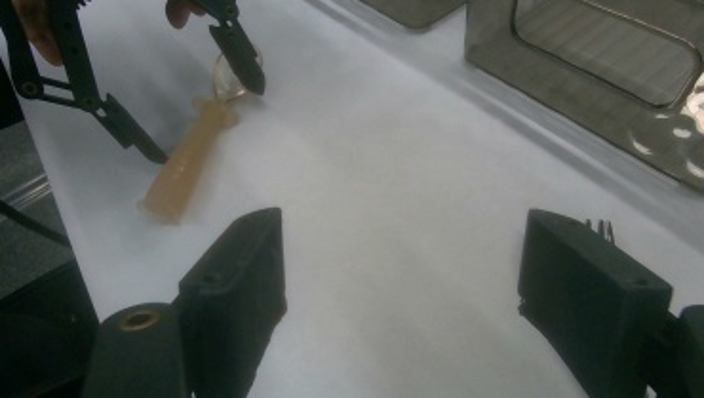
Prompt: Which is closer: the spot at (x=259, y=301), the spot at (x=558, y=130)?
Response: The spot at (x=259, y=301)

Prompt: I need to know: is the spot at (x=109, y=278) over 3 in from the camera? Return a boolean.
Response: True

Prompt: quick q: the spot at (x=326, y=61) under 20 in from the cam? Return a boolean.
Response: True

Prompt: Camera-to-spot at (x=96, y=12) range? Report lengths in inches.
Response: 13.7 in

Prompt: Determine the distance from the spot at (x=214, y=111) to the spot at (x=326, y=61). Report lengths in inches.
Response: 3.1 in

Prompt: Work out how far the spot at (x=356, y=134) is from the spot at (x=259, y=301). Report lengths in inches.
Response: 6.5 in

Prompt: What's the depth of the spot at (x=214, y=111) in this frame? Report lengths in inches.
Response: 9.9 in

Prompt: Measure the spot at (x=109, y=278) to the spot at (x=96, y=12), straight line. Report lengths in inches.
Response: 10.2 in

